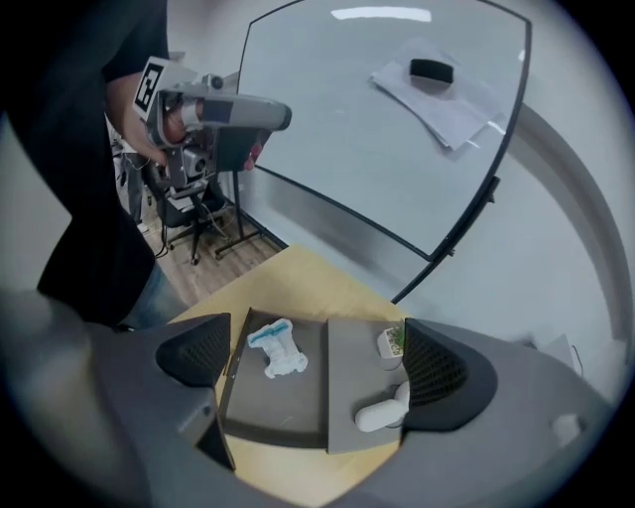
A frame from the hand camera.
Assess if the spot at (x=378, y=311) is at a larger distance from the camera than the spot at (x=334, y=251). (Y/N)
N
Could you estimate how far the spot at (x=357, y=219) is from the camera?
Approximately 85 centimetres
Give me the range from the camera to the spot at (x=332, y=198).
Approximately 57 centimetres
In terms of distance to the camera, which is greater: the spot at (x=399, y=169) or the spot at (x=304, y=384)?
The spot at (x=399, y=169)
Based on this photo, what's the distance between the spot at (x=399, y=169) and the spot at (x=378, y=311)?
Approximately 41 centimetres
